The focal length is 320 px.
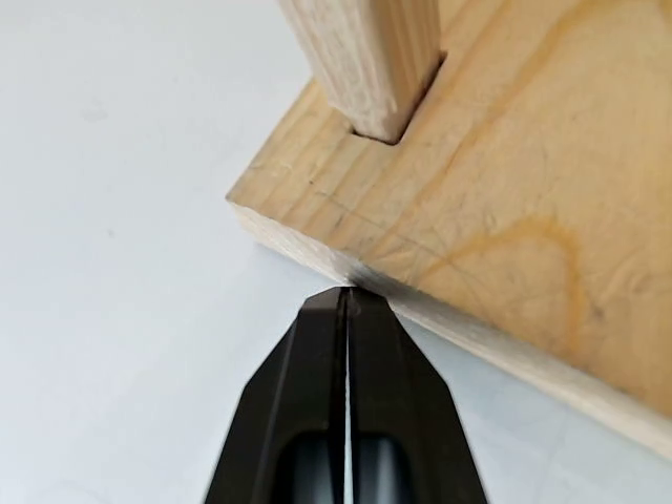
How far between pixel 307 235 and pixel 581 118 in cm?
7.6

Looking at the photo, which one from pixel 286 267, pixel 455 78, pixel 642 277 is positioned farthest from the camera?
pixel 286 267

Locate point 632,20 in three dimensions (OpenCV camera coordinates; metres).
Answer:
(0.080, -0.071, 0.085)

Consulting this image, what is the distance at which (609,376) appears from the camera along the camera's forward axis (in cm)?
6.2

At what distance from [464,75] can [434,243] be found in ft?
0.160

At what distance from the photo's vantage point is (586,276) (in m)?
0.067

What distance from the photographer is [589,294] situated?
0.066 metres

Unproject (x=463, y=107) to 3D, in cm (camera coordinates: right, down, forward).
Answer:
(3.2, -4.4, 8.4)

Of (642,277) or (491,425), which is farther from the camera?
(491,425)

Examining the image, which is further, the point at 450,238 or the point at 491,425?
the point at 491,425

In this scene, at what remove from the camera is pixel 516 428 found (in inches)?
3.78

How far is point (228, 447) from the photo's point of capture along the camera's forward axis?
5.4 cm

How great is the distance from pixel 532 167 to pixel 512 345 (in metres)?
0.043

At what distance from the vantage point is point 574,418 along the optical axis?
93mm

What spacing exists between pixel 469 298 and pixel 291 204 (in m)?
0.052

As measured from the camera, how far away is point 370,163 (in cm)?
8.5

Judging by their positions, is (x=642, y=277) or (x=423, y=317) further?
(x=423, y=317)

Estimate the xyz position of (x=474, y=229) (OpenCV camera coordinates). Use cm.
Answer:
(3.1, -1.1, 7.5)

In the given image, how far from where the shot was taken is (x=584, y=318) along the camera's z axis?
0.212 ft

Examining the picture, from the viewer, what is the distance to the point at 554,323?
0.214ft

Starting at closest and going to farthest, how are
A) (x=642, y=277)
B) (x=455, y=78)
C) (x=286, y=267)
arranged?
(x=642, y=277), (x=455, y=78), (x=286, y=267)

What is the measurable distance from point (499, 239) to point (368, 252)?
30mm

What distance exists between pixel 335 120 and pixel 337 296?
2.02 inches
